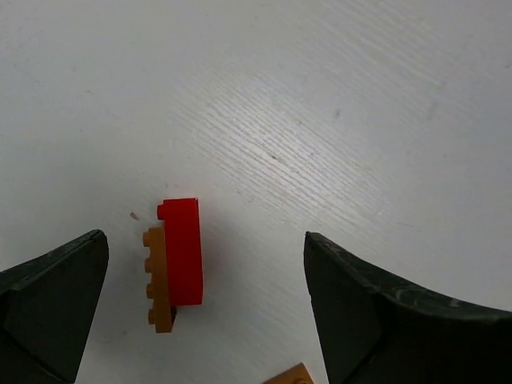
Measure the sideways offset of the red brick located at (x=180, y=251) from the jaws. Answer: About 0.016 metres left, I think.
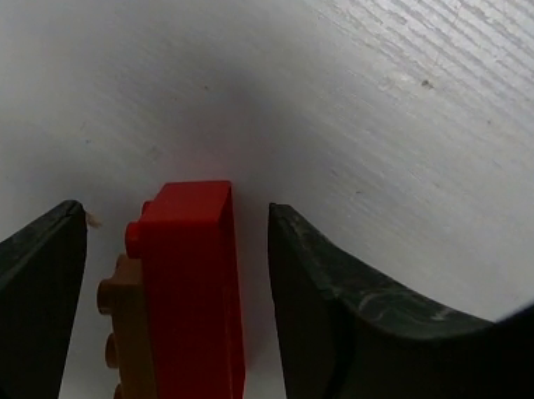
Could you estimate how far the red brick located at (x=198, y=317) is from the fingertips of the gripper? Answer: Roughly 0.029 metres.
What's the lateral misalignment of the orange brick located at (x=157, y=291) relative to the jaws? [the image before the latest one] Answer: Something like 0.030 metres left.
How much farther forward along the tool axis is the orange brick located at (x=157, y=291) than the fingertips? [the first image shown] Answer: About 0.008 metres.
